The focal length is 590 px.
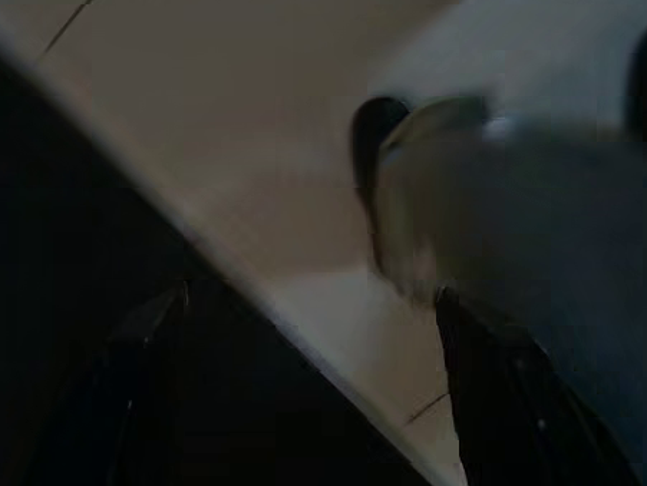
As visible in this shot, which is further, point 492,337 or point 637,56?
point 637,56

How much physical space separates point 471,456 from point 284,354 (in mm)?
566

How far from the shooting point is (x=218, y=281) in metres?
0.633

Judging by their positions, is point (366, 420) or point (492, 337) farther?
point (366, 420)

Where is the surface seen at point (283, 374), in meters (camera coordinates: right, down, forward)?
(-0.046, 0.149, 0.656)

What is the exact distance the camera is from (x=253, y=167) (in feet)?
2.001

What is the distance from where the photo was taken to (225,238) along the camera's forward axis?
0.621 m

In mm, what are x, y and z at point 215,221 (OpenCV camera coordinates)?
(-115, -23, 617)

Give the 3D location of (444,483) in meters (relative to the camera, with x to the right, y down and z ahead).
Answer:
(0.142, 0.286, 0.696)

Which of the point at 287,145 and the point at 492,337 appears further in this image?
the point at 287,145

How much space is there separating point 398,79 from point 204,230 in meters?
0.253

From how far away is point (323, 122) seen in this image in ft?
1.977

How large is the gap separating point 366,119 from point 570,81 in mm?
202

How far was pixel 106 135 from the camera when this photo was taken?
0.594 meters

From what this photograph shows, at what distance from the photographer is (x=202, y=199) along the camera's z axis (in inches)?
24.09

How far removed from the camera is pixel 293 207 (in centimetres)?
61.9

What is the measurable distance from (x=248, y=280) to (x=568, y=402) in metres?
0.568

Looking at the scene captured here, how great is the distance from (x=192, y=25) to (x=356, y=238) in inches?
10.84

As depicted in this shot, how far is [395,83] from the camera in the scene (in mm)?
597

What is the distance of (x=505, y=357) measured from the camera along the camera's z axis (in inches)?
3.42

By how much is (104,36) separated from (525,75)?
0.423 m
